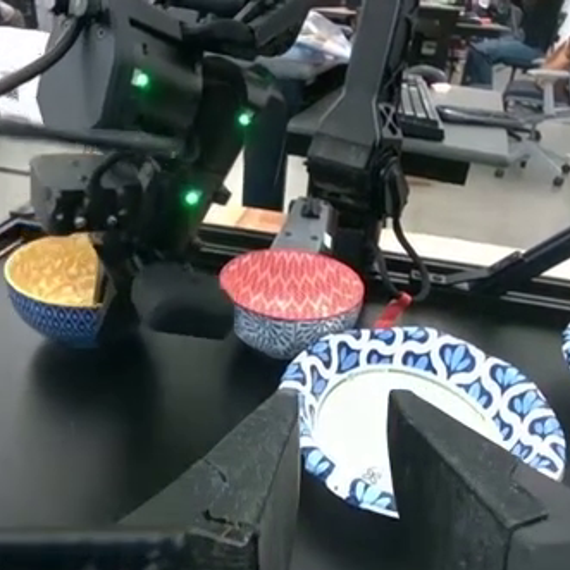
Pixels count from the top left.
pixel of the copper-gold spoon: No copper-gold spoon in this image
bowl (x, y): [54, 279]
